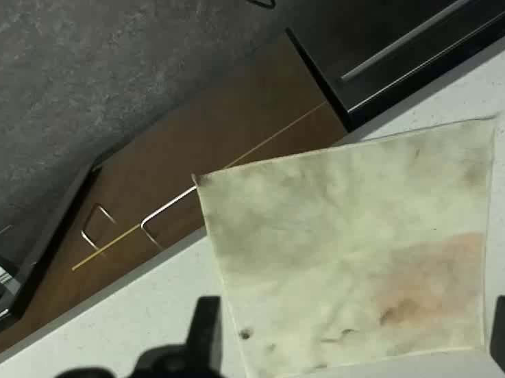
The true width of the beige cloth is 11.4 in.
